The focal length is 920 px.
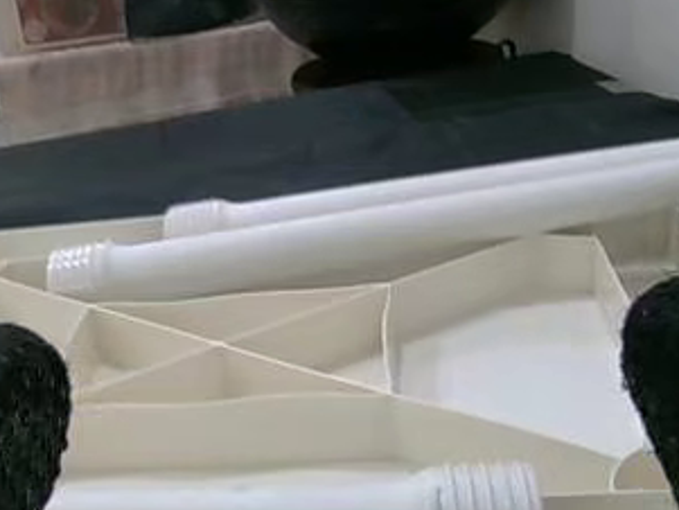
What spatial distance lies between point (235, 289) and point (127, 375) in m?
0.093

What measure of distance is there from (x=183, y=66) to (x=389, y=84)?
48.3 centimetres

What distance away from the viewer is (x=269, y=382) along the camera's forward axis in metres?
0.395

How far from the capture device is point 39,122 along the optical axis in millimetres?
1306

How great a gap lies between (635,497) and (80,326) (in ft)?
0.926

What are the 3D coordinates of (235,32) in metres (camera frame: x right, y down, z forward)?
(-0.145, -0.309, 1.284)

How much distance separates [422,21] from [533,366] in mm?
680

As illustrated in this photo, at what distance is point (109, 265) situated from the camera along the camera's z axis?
49.3cm

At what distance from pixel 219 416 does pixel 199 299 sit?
0.111 m

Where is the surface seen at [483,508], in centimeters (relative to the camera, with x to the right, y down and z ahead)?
(4.2, 7.4, 26.7)

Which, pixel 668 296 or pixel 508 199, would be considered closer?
pixel 668 296

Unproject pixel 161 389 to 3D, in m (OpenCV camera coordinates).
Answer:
(-0.079, 0.060, 0.406)

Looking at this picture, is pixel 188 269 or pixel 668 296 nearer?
pixel 668 296

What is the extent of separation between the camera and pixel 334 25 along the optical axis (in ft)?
3.383

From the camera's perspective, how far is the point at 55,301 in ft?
1.611

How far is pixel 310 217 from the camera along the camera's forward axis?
49.7 cm

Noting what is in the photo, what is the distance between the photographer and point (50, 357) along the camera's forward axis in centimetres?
9.9

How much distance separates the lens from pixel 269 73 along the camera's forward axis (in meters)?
1.309

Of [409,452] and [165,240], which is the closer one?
[409,452]

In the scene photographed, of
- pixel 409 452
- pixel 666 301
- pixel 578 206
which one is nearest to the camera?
pixel 666 301

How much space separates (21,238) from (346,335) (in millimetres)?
261

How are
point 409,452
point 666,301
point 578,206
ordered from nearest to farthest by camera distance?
1. point 666,301
2. point 409,452
3. point 578,206

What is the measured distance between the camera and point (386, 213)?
48.3cm
